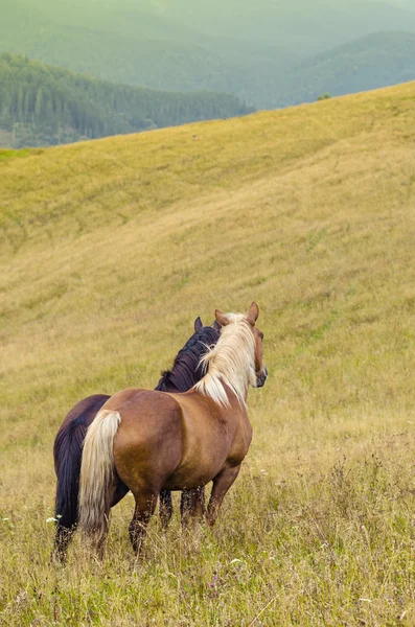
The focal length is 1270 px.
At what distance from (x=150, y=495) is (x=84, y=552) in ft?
4.33

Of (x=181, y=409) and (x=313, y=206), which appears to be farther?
(x=313, y=206)

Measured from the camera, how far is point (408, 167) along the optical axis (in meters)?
79.4

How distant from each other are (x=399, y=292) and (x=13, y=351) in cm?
1929

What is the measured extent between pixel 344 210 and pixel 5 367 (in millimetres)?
27573

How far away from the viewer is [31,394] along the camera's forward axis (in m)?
42.4

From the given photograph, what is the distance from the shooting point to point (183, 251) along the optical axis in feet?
240

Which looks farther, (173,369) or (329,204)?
(329,204)

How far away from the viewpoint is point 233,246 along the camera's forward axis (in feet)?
228

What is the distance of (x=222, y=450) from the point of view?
45.3ft

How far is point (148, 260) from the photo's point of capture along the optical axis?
239 feet

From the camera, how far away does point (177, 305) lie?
56031mm

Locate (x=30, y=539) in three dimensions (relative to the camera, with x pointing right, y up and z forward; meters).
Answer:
(-2.04, -2.62, 14.73)

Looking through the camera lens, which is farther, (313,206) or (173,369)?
(313,206)

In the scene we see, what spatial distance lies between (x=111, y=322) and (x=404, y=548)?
4751 cm

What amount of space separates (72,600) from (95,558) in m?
1.52

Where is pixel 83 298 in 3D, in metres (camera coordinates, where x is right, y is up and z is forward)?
(-6.58, 0.80, 67.37)

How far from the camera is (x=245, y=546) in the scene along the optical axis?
11969 mm

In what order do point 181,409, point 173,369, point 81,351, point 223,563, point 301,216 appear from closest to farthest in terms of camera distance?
point 223,563, point 181,409, point 173,369, point 81,351, point 301,216

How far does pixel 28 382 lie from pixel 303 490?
100 ft

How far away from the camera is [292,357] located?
1513 inches

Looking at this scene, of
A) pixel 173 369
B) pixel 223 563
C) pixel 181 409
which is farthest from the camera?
pixel 173 369

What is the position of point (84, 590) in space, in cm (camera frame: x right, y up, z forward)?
(-91, -204, 938)
